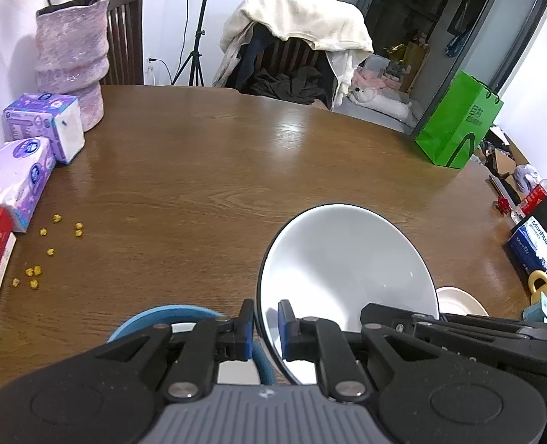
For this image, determine the depth of pixel x=345, y=364. [metres] Reply in plain English.
Measured from the camera, pixel x=345, y=364 is 0.07 metres away.
Where in the image do you see the green bag, and how far from the camera (in metres)?
x=456, y=123, 0.61 metres
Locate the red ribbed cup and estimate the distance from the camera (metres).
I can't answer that: there isn't a red ribbed cup in the photo.
What is the distance between the camera and the brown table seen at x=200, y=180? [metres] Reply in plain English.
The depth of the brown table seen at x=200, y=180 is 0.42 metres.
So which is further, pixel x=301, y=269 or pixel x=294, y=31? Reply in plain English.
Of pixel x=301, y=269 and pixel x=294, y=31, the camera is farther from pixel x=294, y=31.
